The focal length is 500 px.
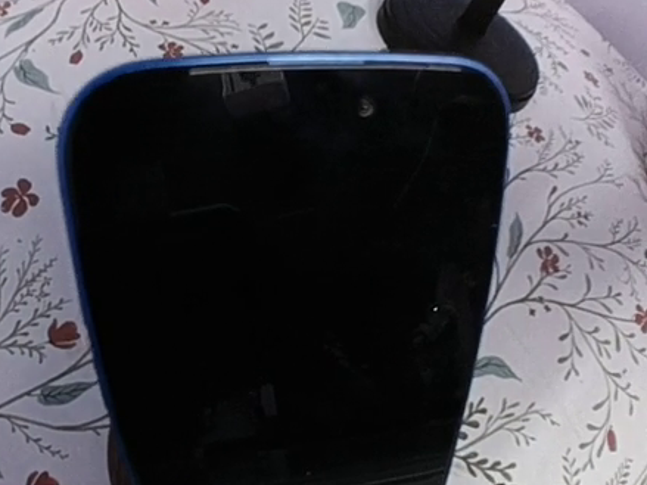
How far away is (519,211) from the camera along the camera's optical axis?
247 mm

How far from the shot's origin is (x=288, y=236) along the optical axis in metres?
0.072

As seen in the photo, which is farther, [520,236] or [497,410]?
[520,236]

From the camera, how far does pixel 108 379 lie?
0.224 feet

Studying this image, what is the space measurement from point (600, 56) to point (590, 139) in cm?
14.0

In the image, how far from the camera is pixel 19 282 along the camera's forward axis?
0.156 m

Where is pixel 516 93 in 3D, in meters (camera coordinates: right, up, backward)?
(0.118, 0.090, -0.282)

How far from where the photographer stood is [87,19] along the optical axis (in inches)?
8.93

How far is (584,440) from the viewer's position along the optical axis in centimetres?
19.4

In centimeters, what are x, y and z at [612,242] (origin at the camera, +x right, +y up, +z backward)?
(17.0, 0.2, -26.3)

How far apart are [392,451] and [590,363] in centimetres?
16.5

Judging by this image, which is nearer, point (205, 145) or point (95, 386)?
point (205, 145)

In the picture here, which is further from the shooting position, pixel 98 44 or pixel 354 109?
pixel 98 44

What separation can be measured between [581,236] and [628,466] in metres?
0.124

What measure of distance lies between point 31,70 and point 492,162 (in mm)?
217

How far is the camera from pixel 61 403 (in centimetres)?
14.2

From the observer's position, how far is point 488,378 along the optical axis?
19.4cm

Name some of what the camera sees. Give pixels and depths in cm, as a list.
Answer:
- blue-edged black phone (286, 319): 7.6 cm
